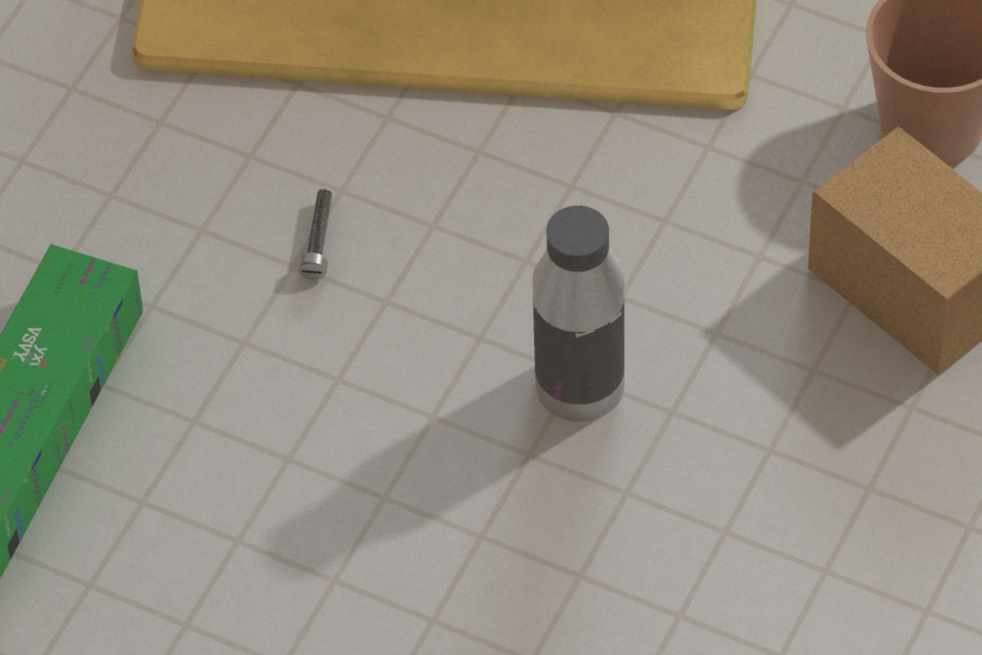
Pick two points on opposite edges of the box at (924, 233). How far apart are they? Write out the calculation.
Physical span ≈ 8.7 cm
Opposite edges: (861, 311), (967, 181)
Apparent span = √((967 − 861)² + (311 − 181)²) = 168 px
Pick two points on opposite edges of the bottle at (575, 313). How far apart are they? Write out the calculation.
Physical span ≈ 4.4 cm
Opposite edges: (533, 313), (624, 313)
Apparent span = 624 − 533 = 91 px
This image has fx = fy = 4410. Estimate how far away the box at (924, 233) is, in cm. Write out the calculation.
Depth = focal length × physical span ÷ apparent span = 4410 × 8.7 ÷ 168 = 228.4 cm
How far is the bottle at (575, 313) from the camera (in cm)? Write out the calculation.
Depth = focal length × physical span ÷ apparent span = 4410 × 4.4 ÷ 91 = 213.2 cm
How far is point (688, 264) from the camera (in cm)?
224.6
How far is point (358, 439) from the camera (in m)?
2.188
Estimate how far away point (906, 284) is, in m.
2.171
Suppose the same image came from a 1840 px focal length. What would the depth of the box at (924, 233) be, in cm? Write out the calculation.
Depth = focal length × physical span ÷ apparent span = 1840 × 8.7 ÷ 168 = 95.3 cm
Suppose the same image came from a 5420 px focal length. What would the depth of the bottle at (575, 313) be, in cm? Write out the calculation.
Depth = focal length × physical span ÷ apparent span = 5420 × 4.4 ÷ 91 = 262.1 cm
